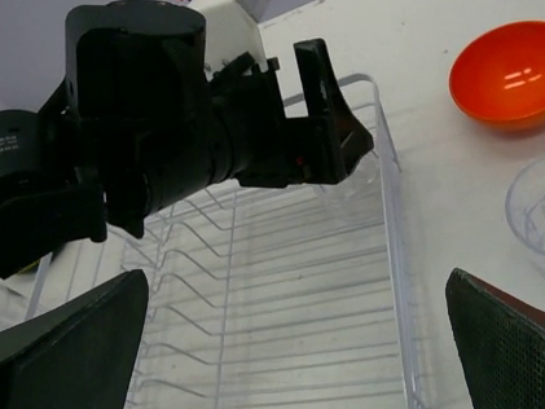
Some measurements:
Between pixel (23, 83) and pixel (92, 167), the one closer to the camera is pixel (92, 167).
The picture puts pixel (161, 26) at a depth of 25 cm.
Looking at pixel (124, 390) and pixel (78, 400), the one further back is pixel (124, 390).
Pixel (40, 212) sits 26 cm from the camera.
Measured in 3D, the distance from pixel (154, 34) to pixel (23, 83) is 88 cm.
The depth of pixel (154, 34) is 25 cm.
